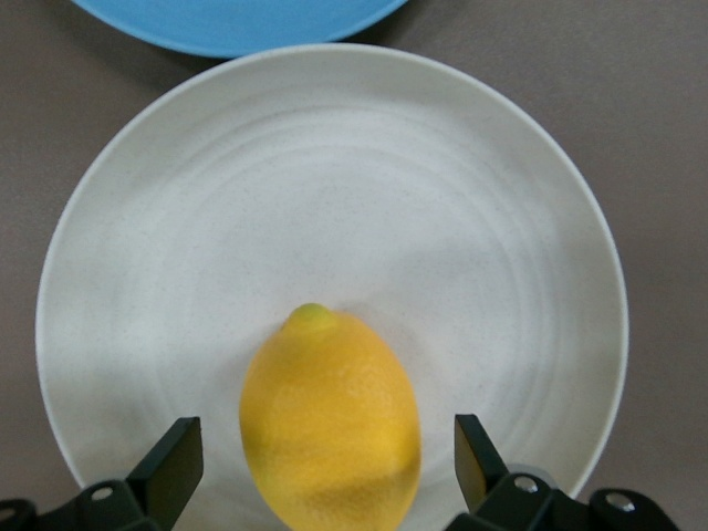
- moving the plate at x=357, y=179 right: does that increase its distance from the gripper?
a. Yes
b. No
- a
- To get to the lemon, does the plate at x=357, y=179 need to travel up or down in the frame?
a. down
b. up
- a
